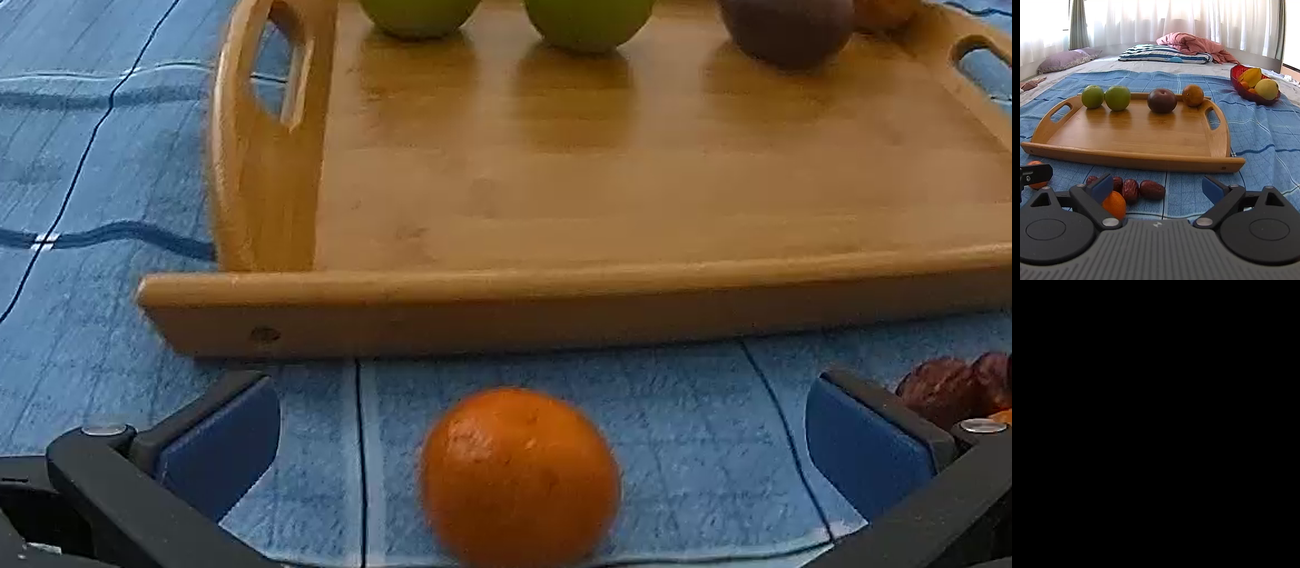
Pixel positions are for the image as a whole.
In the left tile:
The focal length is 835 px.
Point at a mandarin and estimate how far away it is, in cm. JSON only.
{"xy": [520, 482], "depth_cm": 15.2}
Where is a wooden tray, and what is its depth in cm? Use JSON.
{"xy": [665, 188], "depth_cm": 28.4}
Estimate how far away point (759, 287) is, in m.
0.220
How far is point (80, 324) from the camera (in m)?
0.203
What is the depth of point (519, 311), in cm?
20.9
